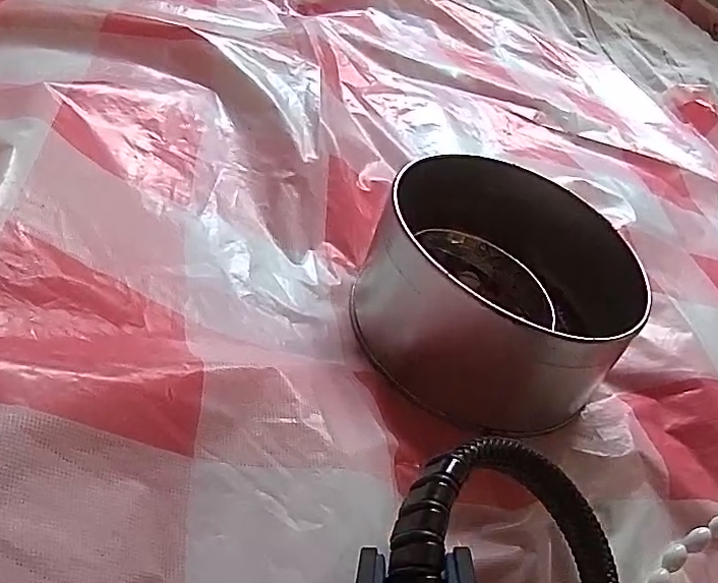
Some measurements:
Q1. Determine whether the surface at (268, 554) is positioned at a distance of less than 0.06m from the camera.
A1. no

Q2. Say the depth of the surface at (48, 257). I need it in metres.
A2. The surface at (48, 257) sits about 0.142m away.

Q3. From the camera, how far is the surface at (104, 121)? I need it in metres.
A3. The depth is 0.199m.

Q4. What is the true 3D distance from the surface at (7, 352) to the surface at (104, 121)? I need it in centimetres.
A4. approx 11.1cm

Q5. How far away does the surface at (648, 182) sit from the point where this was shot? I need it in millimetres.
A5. 387mm, roughly.

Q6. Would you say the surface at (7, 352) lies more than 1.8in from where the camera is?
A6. yes

